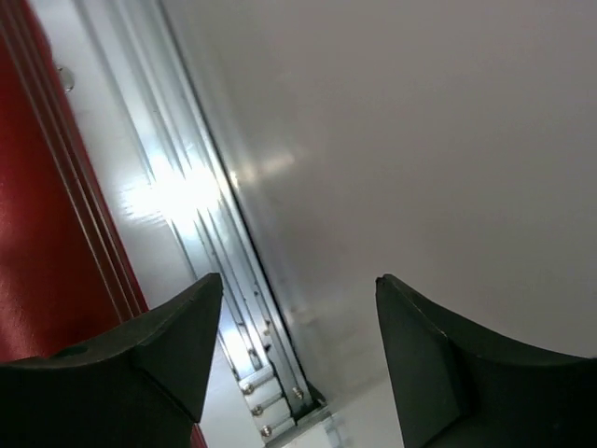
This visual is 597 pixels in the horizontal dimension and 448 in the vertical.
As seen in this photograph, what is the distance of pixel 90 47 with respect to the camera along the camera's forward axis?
346mm

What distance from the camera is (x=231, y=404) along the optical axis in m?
0.407

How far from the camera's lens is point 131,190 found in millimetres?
359

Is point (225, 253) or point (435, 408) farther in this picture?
point (225, 253)

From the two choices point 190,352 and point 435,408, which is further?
point 190,352

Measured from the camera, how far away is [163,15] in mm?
378

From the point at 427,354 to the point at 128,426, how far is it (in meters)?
0.068

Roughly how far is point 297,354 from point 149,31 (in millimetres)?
393

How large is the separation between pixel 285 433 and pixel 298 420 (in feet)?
0.067

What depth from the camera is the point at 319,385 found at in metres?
0.448

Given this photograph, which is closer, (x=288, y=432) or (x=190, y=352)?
(x=190, y=352)

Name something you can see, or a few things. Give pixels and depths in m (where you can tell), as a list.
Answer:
- metal rail (201, 243): 0.392 m
- pale wall (392, 140)

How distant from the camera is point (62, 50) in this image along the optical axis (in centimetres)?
33.6

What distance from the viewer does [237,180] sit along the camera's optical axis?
40.5 centimetres

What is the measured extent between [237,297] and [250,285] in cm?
2.0

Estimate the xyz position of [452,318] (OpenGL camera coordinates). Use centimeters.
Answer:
(3.9, -2.4, -9.6)

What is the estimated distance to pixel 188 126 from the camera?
38.7 cm

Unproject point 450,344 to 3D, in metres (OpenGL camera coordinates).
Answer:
(0.031, -0.025, -0.078)
